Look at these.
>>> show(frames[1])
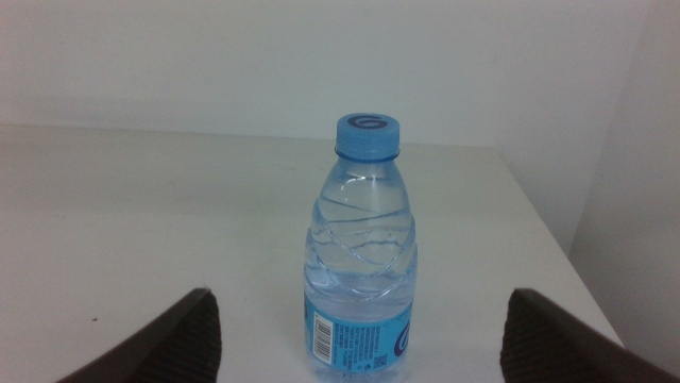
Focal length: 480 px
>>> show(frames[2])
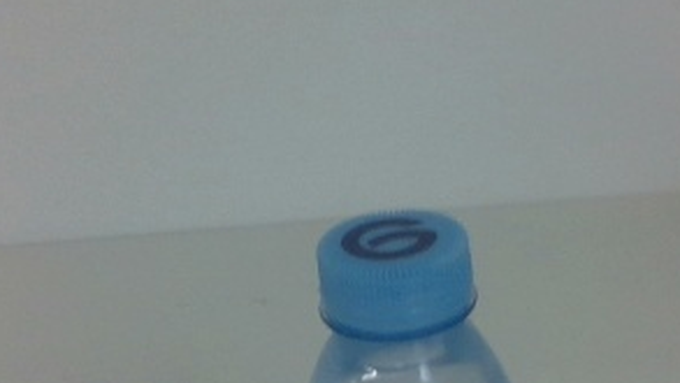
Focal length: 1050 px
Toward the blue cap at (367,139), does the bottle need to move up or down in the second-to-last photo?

up

